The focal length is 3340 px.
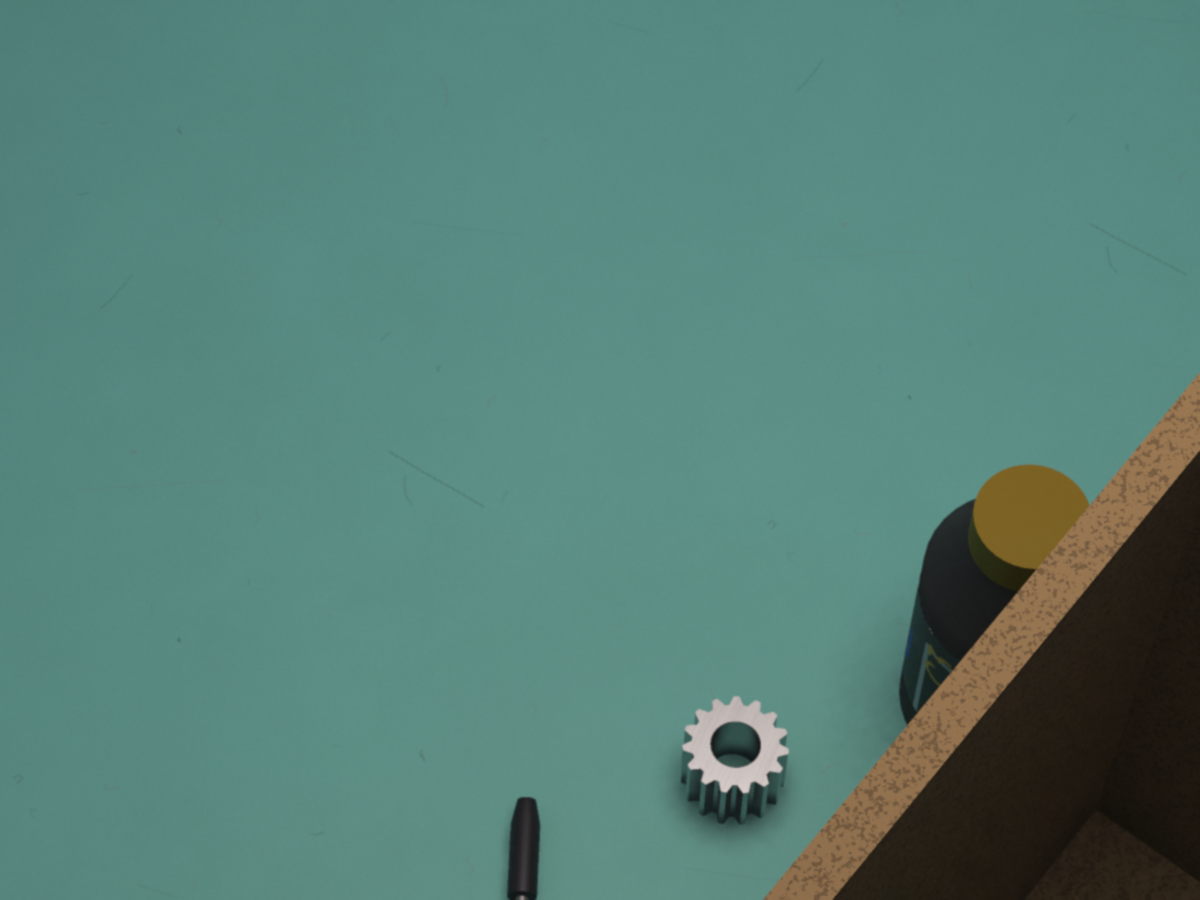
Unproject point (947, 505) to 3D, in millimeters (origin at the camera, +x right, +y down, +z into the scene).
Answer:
(100, 16, 966)

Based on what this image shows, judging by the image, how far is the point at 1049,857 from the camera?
0.895 m

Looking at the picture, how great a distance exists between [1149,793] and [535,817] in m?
0.165

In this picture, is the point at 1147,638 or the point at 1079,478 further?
the point at 1079,478

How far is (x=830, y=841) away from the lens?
0.677 metres

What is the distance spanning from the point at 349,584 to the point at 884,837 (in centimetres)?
30.5

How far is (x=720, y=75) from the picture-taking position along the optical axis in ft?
3.415

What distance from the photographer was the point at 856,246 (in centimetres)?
101.0

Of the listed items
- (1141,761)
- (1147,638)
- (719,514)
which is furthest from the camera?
(719,514)

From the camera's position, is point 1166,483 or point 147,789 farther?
point 147,789

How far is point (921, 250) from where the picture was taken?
1.009 m

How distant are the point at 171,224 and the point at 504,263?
0.102 m

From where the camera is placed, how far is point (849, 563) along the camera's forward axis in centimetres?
95.7

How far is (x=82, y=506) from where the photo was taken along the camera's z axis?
37.96 inches

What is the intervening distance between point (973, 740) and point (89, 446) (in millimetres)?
362

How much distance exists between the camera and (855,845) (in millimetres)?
677

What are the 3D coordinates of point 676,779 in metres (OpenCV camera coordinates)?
(0.021, 0.091, 0.923)

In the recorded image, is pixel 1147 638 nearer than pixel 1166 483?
No

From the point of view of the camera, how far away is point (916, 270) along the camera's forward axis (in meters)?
1.006

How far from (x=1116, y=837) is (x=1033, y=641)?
0.228 m

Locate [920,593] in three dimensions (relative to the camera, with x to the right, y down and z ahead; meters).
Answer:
(0.084, 0.038, 0.879)

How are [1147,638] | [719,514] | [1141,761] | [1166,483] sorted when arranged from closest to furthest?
[1166,483] → [1147,638] → [1141,761] → [719,514]
